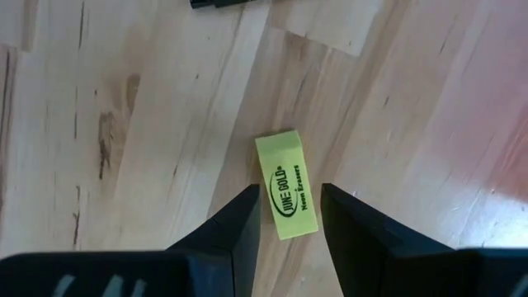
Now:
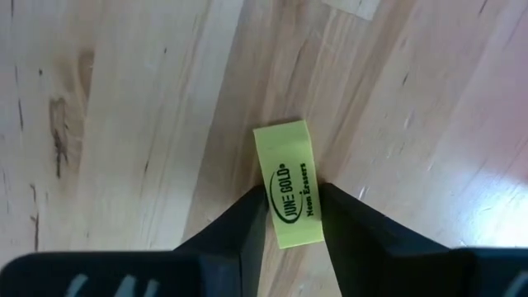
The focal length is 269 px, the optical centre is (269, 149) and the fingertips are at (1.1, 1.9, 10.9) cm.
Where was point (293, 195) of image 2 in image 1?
[289, 192]
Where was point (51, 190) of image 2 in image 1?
[93, 190]
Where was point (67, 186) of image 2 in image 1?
[107, 187]
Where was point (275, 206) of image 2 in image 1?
[275, 202]
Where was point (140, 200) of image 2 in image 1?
[168, 199]
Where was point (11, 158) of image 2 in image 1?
[65, 163]
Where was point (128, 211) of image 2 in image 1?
[157, 208]
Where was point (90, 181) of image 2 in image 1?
[126, 182]
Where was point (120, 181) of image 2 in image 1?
[152, 182]
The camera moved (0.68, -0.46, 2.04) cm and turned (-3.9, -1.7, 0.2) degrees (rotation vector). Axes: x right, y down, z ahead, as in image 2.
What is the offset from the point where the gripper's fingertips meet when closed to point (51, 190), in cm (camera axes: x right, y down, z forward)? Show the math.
Same point in image 1: (93, 190)
Lens distortion: small
With the camera's turn undone = (93, 190) rotated by (3.9, 1.7, -0.2) degrees = (106, 171)
Shift in x = 106 - 51 = 55 px
Pixels from centre = 106 - 269 = -163 px
Depth = (focal length × move right - pixels from centre × move ahead) / shift = (269 × 0.68 - (-163) × 2.04) / 55 = (182.92 - (-332.52)) / 55 = 515.44 / 55 = 9.4 cm
Right of the camera = (x - centre x) × depth / focal length = (51 - 269) × 9.4 / 269 = -7.6 cm
Down from the camera = (y - centre y) × depth / focal length = (190 - 149) × 9.4 / 269 = 1.4 cm
Offset = (right, down, depth) - fingertips = (-7.6, 1.4, 9.4) - (1.1, 1.9, 10.9) = (-8.7, -0.5, -1.5) cm
Between the fingers? no
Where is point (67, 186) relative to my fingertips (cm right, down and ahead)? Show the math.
Same point in image 1: (107, 187)
Lens distortion: small
With the camera's turn undone = (107, 187) rotated by (3.9, 1.7, -0.2) degrees = (119, 169)
Shift in x = 119 - 67 = 52 px
Pixels from centre = 119 - 269 = -150 px
Depth = (focal length × move right - pixels from centre × move ahead) / shift = (269 × 0.68 - (-150) × 2.04) / 52 = (182.92 - (-306)) / 52 = 488.92 / 52 = 9.4 cm
Right of the camera = (x - centre x) × depth / focal length = (67 - 269) × 9.4 / 269 = -7.1 cm
Down from the camera = (y - centre y) × depth / focal length = (186 - 149) × 9.4 / 269 = 1.3 cm
Offset = (right, down, depth) - fingertips = (-7.1, 1.3, 9.4) - (1.1, 1.9, 10.9) = (-8.2, -0.6, -1.5) cm
Between the fingers? no
